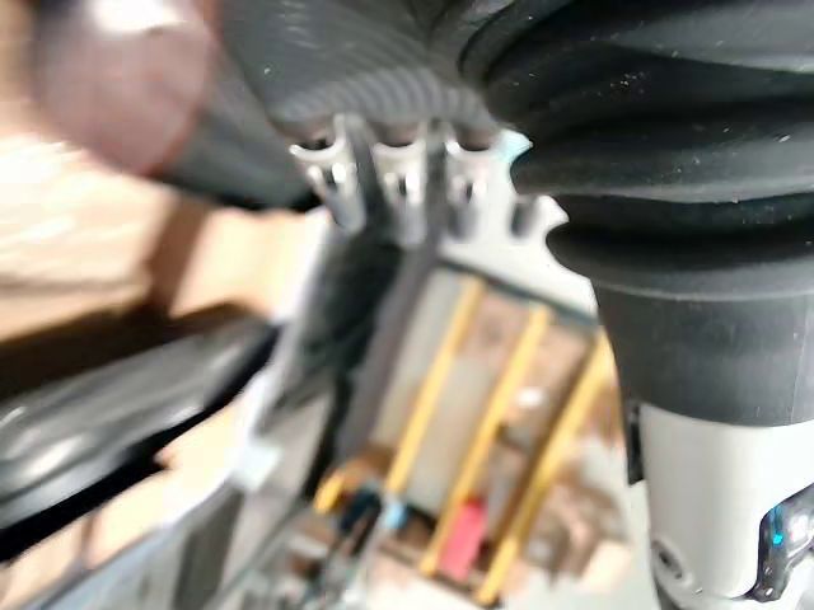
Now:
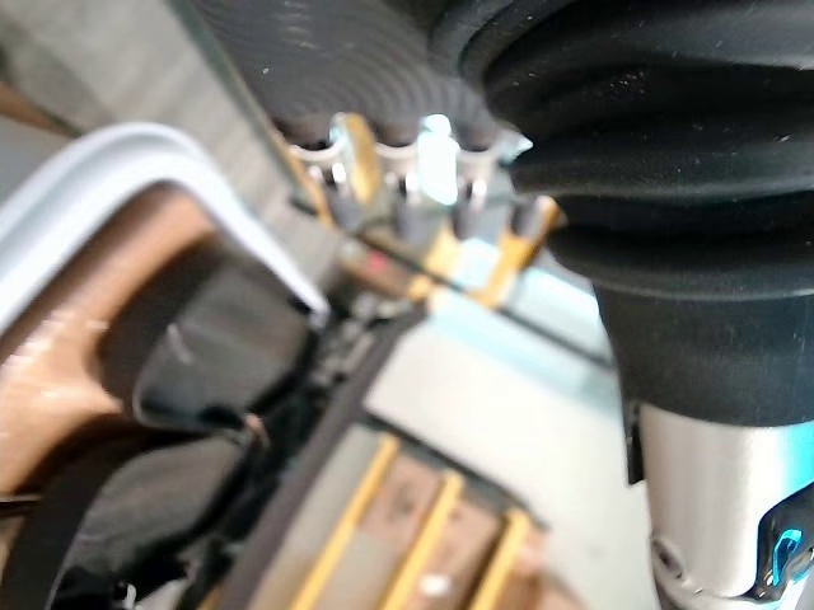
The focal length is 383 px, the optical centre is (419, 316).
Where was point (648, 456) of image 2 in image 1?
on the gripper
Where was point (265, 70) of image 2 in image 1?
on the gripper
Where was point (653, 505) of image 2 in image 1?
on the gripper
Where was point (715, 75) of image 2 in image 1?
on the gripper
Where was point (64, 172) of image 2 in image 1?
out of view
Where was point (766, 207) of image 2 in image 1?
on the gripper
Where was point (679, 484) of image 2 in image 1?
on the gripper
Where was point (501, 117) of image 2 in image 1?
on the gripper
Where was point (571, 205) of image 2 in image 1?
on the gripper
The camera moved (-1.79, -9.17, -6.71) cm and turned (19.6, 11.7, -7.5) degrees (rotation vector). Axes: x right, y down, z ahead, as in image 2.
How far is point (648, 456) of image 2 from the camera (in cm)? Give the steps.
Match in image 1: it moves with the camera, so can't triangulate
Depth by eye: about 8.0 cm
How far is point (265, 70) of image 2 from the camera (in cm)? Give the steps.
Match in image 1: it moves with the camera, so can't triangulate
Depth by eye: about 8.5 cm
